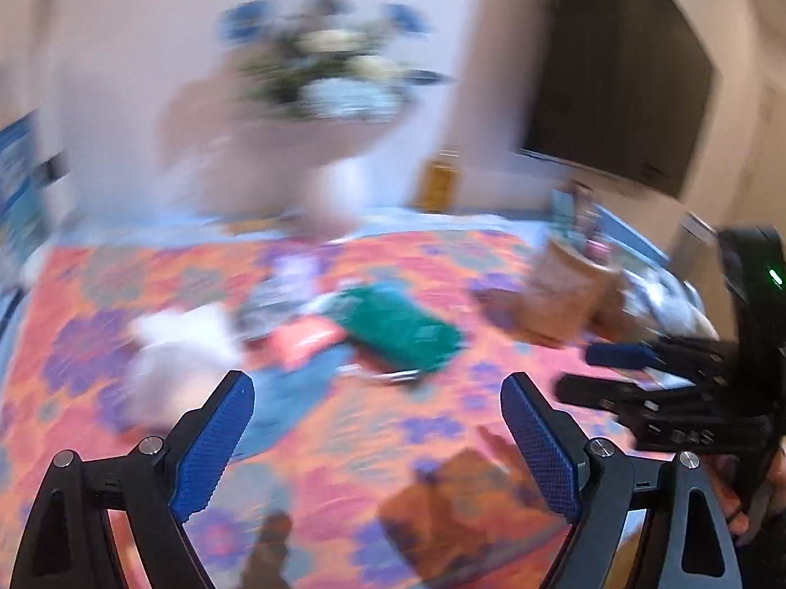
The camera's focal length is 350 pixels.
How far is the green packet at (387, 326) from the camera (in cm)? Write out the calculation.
Actual size: about 12.6 cm
Edges: (337, 296), (447, 362)
Apparent size = sqrt((447 - 337)^2 + (362 - 296)^2) = 128 px
Depth = focal length * actual size / apparent size = 350 * 12.6 / 128 = 34.5 cm
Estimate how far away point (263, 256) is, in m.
0.42
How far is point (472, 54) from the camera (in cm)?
47.1
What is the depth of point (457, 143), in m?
0.58
